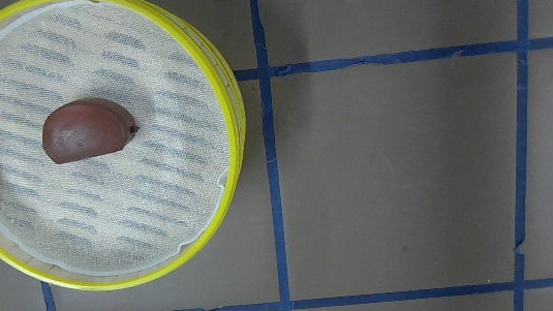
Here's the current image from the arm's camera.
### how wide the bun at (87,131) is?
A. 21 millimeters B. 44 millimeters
B.

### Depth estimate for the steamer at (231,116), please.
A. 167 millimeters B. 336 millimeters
B.

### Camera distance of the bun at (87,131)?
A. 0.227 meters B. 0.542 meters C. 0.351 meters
C.

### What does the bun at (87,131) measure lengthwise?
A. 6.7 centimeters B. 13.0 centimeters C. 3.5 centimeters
A.

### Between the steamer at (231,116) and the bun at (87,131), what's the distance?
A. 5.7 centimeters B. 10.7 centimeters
B.

